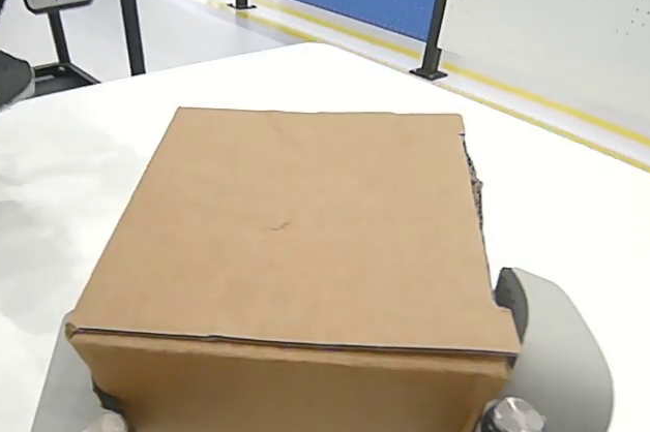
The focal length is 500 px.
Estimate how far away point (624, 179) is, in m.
0.402
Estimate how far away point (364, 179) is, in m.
0.115
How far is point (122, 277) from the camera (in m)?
0.096
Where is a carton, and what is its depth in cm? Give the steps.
Position in the image: (294, 308)
Edges: (73, 311), (515, 322)
Size in the image = √((515 − 73)² + (322 − 311)²) = 442 px
Physical size ≈ 8.0 cm
Depth = focal length × physical size / size in the image = 500 × 8.0 / 442 = 9.0 cm
